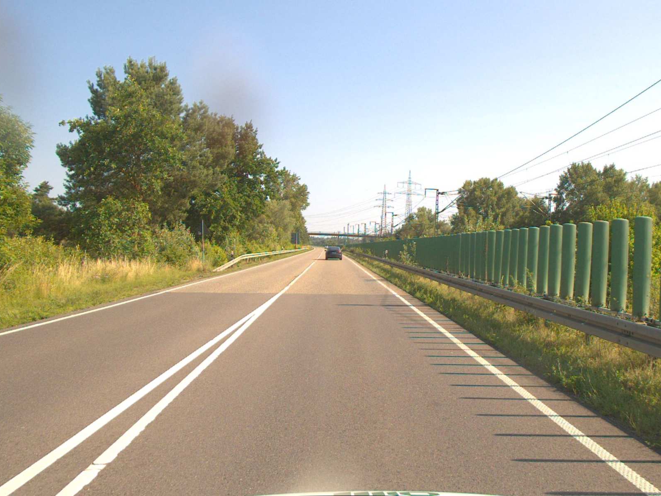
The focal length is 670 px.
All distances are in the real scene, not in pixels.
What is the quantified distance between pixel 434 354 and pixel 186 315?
677 cm

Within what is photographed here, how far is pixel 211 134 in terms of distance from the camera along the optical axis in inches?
1461

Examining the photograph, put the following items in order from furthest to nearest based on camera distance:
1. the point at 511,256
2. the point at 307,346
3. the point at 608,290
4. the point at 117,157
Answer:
the point at 117,157 → the point at 511,256 → the point at 307,346 → the point at 608,290

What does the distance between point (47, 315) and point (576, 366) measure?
34.9 ft

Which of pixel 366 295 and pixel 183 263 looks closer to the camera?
pixel 366 295

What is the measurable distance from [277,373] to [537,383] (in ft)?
10.0

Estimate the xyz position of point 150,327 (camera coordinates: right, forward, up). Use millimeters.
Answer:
(-3320, 12479, -1396)

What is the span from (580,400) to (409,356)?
10.1ft

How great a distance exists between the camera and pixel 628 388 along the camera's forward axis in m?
6.84

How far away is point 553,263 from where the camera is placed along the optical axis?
37.8 feet

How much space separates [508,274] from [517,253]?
83cm

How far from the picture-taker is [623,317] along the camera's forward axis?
796cm

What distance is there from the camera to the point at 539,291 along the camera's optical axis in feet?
40.2

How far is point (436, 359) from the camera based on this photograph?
9190 millimetres

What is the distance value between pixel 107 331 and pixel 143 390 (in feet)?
16.8

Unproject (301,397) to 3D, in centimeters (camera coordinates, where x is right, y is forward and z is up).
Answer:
(-30, 682, -145)

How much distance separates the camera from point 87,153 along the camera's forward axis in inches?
1249

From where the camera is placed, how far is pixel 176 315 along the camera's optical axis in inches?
568

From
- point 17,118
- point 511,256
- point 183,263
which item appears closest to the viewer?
point 511,256

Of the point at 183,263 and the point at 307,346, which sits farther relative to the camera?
the point at 183,263

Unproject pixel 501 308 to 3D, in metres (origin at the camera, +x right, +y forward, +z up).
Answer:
(3.75, 14.49, -1.27)

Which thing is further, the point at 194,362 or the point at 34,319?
the point at 34,319

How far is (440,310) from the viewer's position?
1603cm
